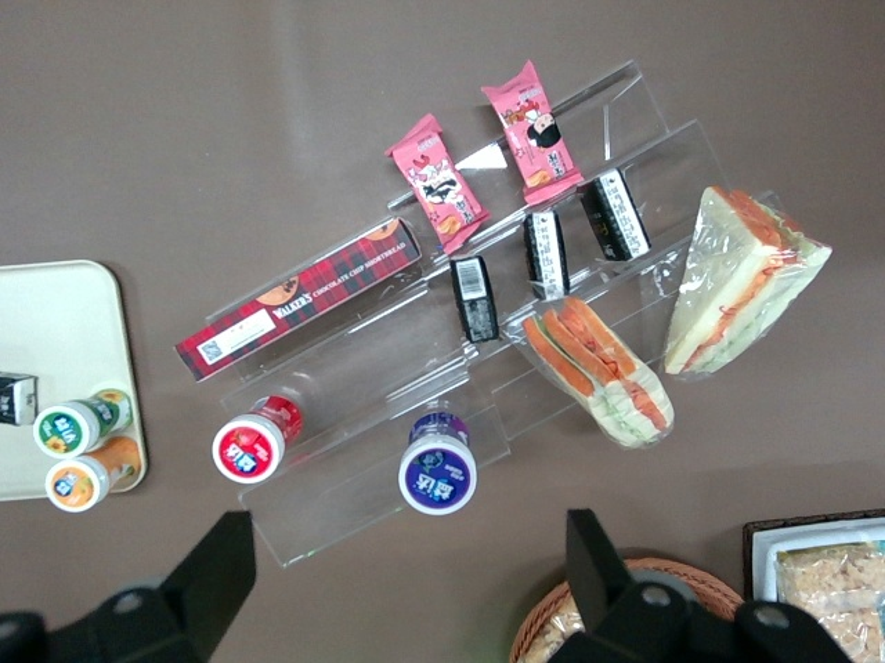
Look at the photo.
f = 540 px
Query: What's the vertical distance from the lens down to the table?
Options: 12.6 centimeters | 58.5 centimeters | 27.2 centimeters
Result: 58.5 centimeters
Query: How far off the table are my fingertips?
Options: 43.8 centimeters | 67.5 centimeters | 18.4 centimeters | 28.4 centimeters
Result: 43.8 centimeters
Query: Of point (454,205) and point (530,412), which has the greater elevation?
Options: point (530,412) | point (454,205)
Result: point (454,205)
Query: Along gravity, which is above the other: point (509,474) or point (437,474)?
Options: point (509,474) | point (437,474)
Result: point (437,474)
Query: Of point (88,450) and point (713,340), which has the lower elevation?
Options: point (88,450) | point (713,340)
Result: point (88,450)
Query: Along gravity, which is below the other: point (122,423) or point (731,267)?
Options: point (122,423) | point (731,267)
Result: point (122,423)
